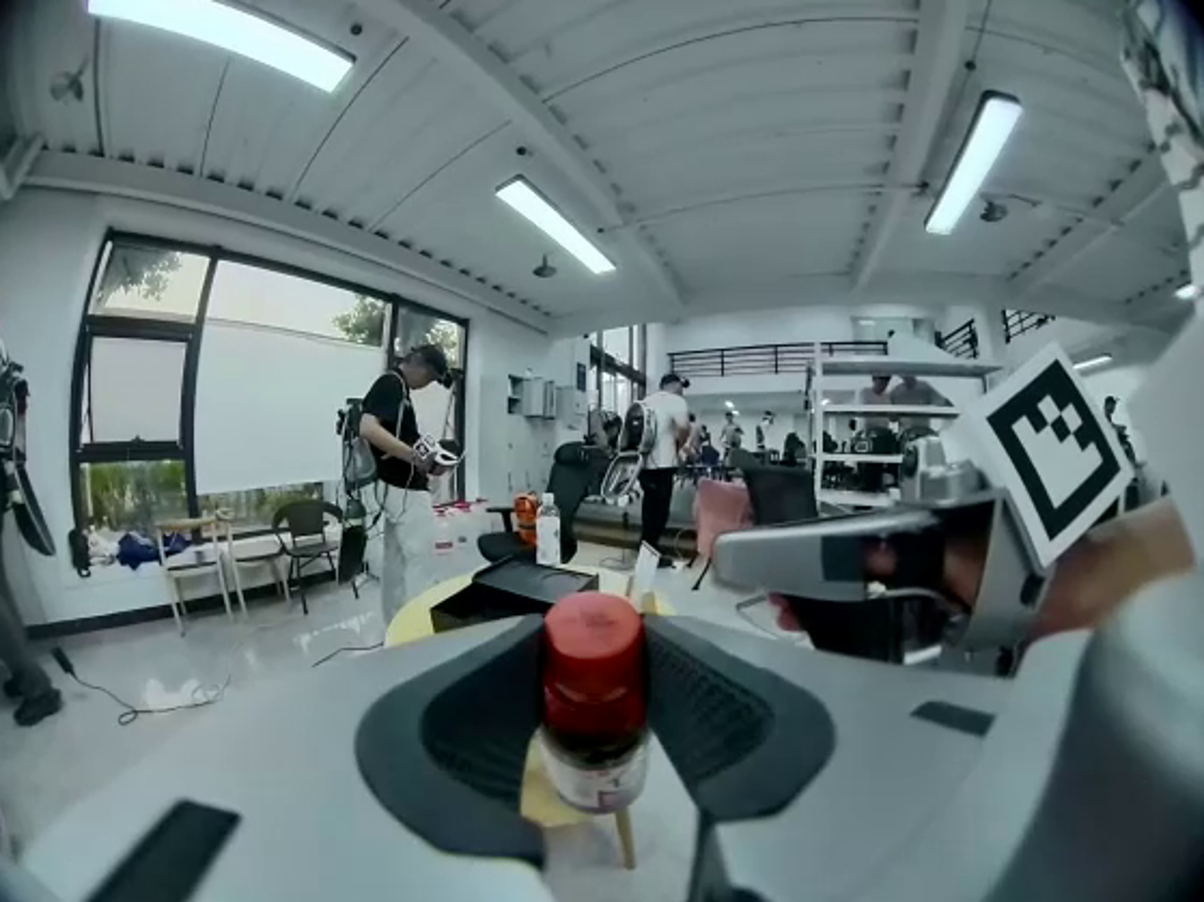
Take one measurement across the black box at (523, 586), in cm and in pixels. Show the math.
Physical size: about 32.8 cm
Opposite edges: (441, 601), (594, 575)
Apparent size = sqrt((594 - 441)^2 + (601 - 575)^2) = 155 px
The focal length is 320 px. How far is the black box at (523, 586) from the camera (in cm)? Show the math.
Depth = focal length * physical size / apparent size = 320 * 32.8 / 155 = 67.7 cm
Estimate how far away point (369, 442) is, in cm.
128.1
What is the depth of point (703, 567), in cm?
275.8
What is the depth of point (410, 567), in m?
1.368
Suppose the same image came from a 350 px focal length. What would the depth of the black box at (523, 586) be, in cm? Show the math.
Depth = focal length * physical size / apparent size = 350 * 32.8 / 155 = 74.1 cm
